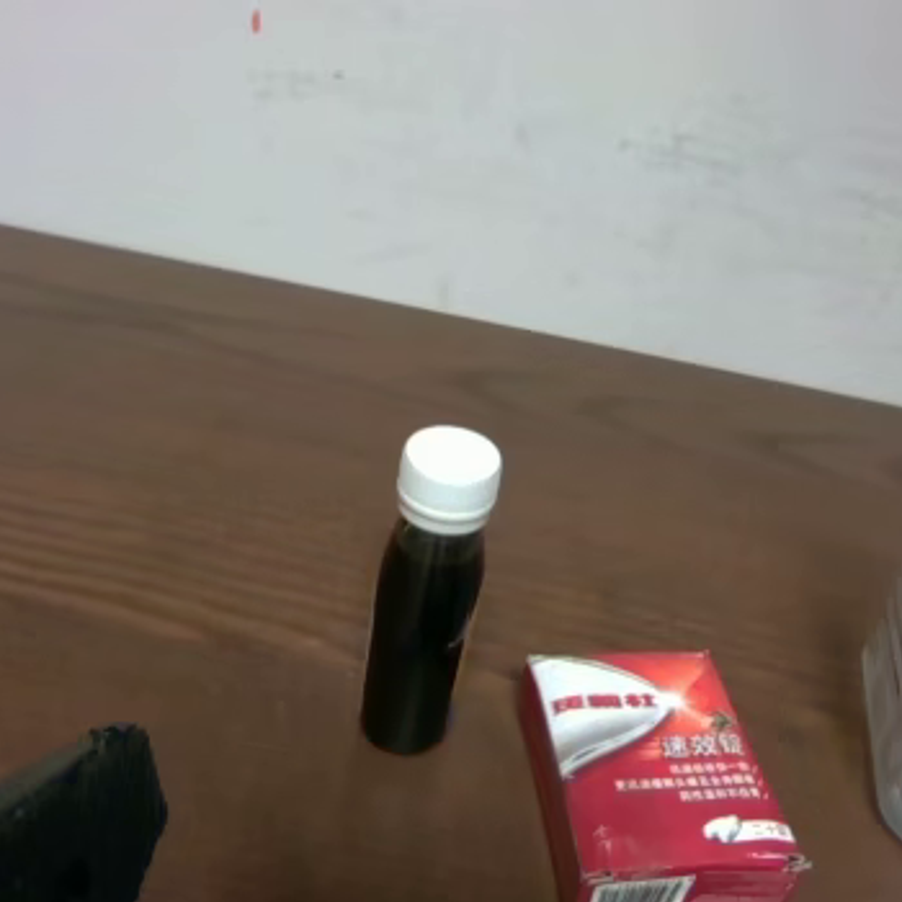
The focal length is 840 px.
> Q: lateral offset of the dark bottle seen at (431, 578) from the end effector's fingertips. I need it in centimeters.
3.2 centimeters left
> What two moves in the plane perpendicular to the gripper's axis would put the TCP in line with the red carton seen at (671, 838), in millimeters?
39 millimeters right / 130 millimeters down
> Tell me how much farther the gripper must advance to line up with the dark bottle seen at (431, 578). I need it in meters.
about 0.140 meters
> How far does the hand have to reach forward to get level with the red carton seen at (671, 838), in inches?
about 3.8 inches
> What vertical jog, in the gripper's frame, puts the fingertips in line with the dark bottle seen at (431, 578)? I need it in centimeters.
6.9 centimeters down
